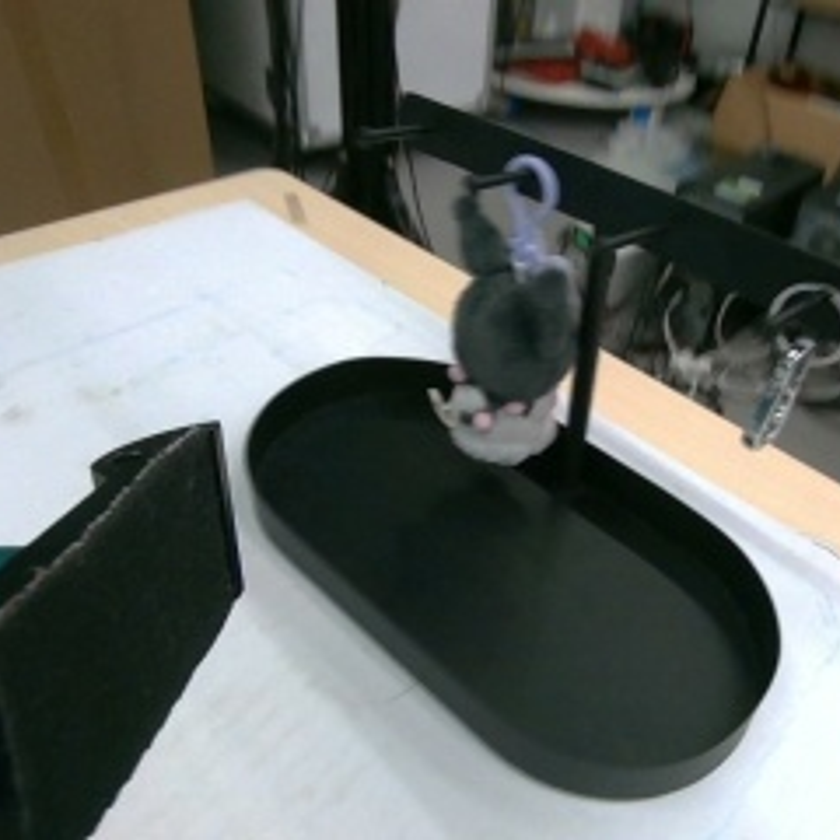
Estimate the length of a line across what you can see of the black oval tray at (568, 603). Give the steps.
Actual size ≈ 29.3 cm
Edge pixels: (262, 410), (743, 730)
Size in the image = √((743 − 262)² + (730 − 410)²) = 578 px
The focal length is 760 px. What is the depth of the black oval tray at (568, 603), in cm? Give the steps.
Distance = focal length × actual size ÷ size in the image = 760 × 29.3 ÷ 578 = 38.5 cm
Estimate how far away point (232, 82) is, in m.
2.318
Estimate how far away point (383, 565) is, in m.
0.379
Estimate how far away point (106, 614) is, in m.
0.067
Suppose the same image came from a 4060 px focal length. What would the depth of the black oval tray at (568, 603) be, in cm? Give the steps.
Distance = focal length × actual size ÷ size in the image = 4060 × 29.3 ÷ 578 = 205.8 cm
